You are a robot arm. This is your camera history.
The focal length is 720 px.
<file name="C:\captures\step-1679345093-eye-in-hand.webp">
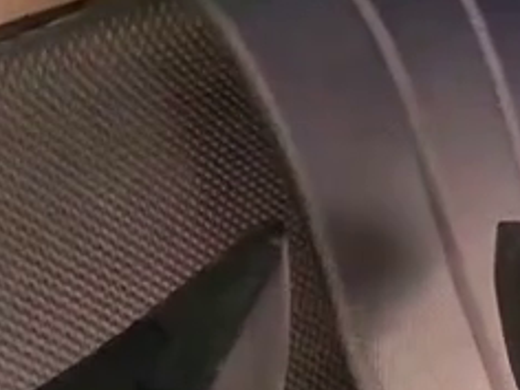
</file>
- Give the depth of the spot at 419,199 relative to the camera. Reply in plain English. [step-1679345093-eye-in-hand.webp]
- That's 0.114 metres.
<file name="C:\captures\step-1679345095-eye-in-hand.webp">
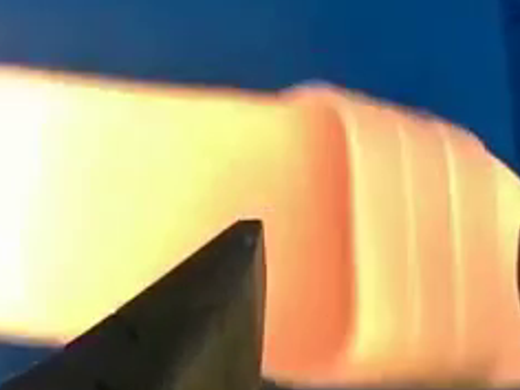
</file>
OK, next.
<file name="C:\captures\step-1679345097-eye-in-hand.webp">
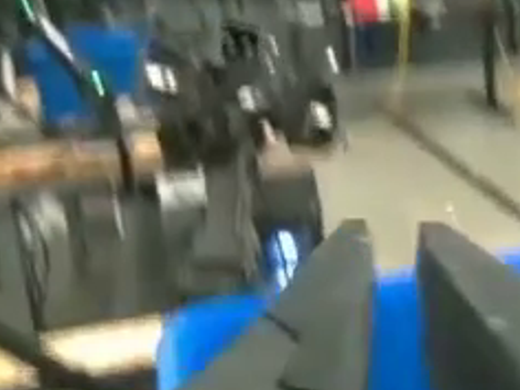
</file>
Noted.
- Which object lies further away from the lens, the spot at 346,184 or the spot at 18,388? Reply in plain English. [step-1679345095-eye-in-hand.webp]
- That would be the spot at 346,184.
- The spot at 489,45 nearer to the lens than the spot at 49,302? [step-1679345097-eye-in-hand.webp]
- No.
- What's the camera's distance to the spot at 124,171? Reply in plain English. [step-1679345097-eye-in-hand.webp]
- Roughly 1.664 metres from the viewpoint.
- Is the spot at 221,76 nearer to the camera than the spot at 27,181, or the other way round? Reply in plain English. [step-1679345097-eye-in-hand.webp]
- the spot at 221,76
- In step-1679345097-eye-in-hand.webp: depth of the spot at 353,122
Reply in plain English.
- Somewhere near 4.742 metres.
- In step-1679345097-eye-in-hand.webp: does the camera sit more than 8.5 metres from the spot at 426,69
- No.
